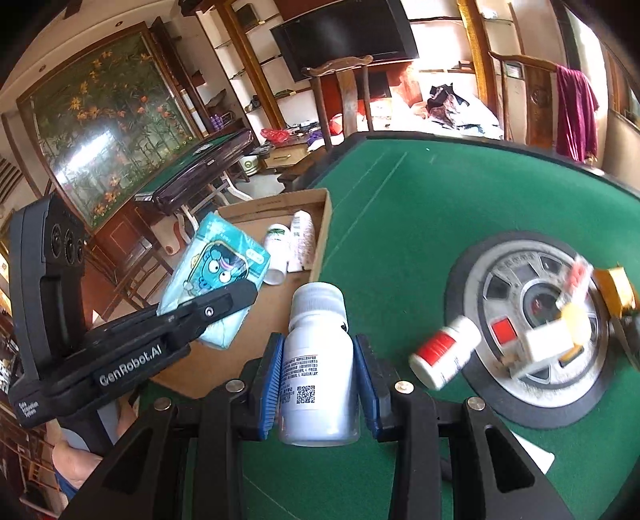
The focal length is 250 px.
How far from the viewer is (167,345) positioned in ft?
0.311

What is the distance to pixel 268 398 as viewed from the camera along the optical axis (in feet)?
0.260

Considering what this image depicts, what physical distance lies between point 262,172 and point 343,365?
9.991 feet

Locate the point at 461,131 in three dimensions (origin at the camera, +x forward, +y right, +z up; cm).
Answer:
(123.8, 98.4, 98.4)

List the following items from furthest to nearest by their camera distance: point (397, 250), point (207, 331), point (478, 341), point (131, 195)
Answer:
point (131, 195) > point (397, 250) > point (478, 341) > point (207, 331)

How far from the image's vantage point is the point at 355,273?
10.81 inches

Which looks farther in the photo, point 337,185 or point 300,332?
point 337,185

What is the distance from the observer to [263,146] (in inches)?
68.03

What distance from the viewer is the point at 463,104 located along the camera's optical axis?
1.089 meters

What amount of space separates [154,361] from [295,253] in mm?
235

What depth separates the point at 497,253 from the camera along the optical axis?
221 mm

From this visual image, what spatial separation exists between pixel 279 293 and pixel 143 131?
3083mm

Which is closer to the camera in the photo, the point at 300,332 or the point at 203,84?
the point at 300,332

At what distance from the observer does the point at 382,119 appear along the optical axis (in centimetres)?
167.3

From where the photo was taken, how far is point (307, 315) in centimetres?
11.6

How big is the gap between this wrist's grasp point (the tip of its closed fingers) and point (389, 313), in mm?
120

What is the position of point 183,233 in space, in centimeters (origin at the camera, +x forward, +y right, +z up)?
(208.9, -128.0, 40.6)

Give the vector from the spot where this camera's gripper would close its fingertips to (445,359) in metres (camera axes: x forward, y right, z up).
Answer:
(0.021, 0.091, -0.023)

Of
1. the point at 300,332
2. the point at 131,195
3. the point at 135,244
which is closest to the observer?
the point at 300,332

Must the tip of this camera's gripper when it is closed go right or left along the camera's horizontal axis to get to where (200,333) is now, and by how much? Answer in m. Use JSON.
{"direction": "left", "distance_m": 0.067}

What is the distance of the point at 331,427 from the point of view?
81 mm

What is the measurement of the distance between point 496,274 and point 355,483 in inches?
9.30

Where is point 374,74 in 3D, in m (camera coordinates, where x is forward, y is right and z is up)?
(1.530, 0.496, 1.724)

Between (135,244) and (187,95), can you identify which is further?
(187,95)

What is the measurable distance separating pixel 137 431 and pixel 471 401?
11.1 cm

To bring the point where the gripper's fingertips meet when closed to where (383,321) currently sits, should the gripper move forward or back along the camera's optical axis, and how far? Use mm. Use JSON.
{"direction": "forward", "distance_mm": 95}

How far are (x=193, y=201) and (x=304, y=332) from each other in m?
2.049
